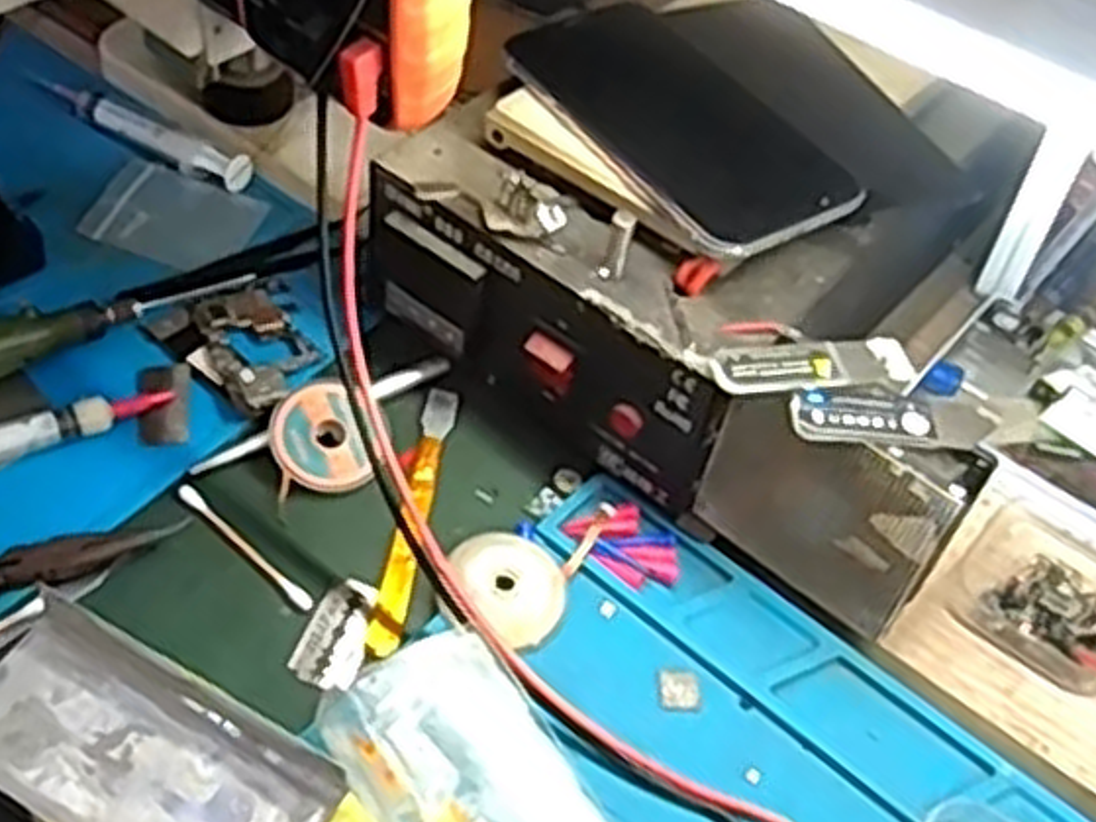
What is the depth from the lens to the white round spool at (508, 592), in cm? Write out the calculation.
Opposite edges: (468, 537), (543, 645)
Real span across the line of sight ≈ 4.7 cm
Span in pixels = √((543 − 468)² + (645 − 537)²) = 131 px
Focal length ≈ 1280 px
Depth = focal length × real span / span in pixels = 1280 × 4.7 / 131 = 45.9 cm
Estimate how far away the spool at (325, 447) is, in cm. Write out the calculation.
Opposite edges: (303, 386), (338, 496)
Real span across the line of sight ≈ 4.5 cm
Span in pixels = √((338 − 303)² + (496 − 386)²) = 115 px
Depth = focal length × real span / span in pixels = 1280 × 4.5 / 115 = 50.1 cm
